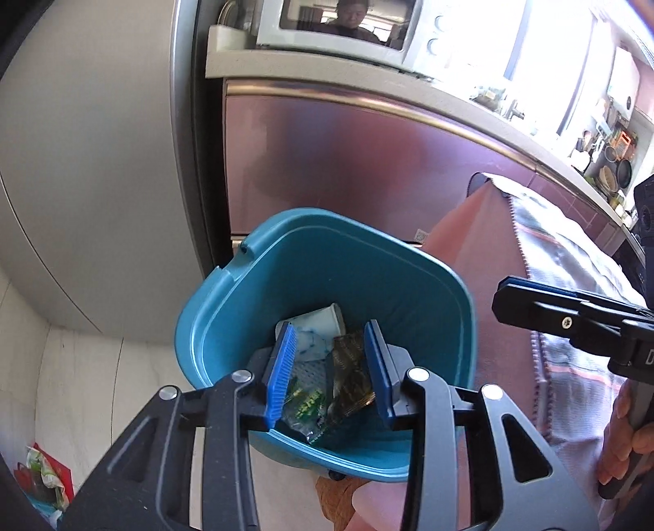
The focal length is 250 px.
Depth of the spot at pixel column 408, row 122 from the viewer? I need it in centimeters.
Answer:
35.5
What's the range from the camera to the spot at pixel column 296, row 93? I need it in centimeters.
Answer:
30.5
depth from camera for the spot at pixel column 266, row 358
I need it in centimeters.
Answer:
9.0
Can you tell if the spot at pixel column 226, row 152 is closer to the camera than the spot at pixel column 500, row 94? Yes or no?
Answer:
Yes
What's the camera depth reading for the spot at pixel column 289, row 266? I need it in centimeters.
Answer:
23.9
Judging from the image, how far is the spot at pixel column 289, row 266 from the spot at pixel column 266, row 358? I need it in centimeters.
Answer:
15.3
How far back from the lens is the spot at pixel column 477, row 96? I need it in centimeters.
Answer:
71.3
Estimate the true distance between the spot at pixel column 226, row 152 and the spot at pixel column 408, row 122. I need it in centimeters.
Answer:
30.9
